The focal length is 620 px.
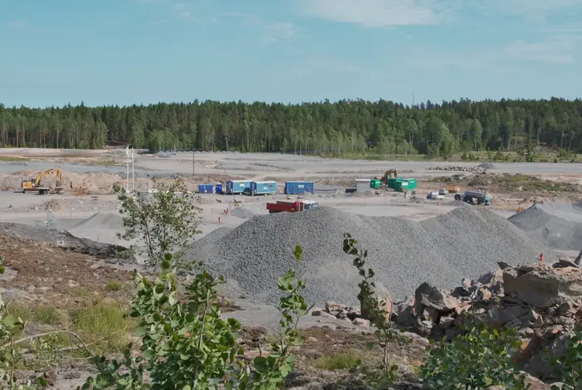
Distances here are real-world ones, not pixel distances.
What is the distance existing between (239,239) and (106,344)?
15.4 metres

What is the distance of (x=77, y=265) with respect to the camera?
20358 millimetres

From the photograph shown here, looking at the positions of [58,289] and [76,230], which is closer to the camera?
[58,289]

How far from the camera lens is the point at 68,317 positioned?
1254 centimetres

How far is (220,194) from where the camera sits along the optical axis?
201 feet

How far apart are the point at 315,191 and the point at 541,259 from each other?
42.4 meters

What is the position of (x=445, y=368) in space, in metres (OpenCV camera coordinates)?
(1.66, 1.88, 6.95)

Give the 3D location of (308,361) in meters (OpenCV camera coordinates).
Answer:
(0.28, 2.81, 10.66)

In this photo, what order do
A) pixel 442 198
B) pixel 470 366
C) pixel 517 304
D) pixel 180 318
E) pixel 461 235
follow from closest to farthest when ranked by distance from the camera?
pixel 180 318 → pixel 470 366 → pixel 517 304 → pixel 461 235 → pixel 442 198

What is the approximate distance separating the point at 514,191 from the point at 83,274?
57.0 meters

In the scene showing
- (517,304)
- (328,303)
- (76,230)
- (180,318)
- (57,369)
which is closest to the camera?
(180,318)

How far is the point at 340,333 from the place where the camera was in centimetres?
1483

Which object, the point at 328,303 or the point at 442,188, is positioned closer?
the point at 328,303

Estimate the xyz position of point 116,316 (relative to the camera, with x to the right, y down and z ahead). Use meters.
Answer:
(-3.49, 2.43, 12.29)

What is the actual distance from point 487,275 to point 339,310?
4347mm

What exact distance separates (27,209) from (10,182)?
801 inches

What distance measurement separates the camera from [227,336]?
4.13m

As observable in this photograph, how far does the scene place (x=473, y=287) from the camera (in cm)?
1780

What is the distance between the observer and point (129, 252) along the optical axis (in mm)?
21355

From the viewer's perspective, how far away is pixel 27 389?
14.7 ft

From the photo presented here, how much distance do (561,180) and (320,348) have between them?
71.5 meters

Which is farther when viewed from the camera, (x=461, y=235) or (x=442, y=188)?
(x=442, y=188)

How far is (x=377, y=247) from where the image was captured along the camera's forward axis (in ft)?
78.0
